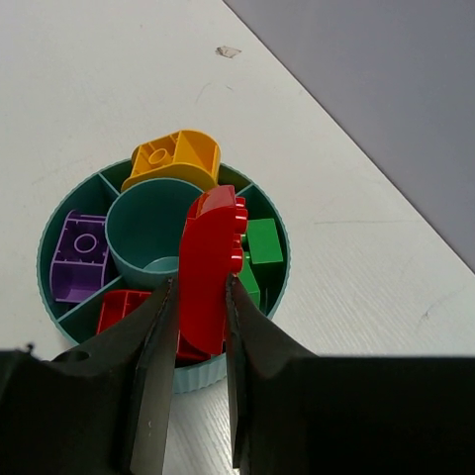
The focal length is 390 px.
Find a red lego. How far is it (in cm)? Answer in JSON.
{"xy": [211, 251], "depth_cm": 13.9}
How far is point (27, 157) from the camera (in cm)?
38.5
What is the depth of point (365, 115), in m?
0.393
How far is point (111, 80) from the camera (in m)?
0.452
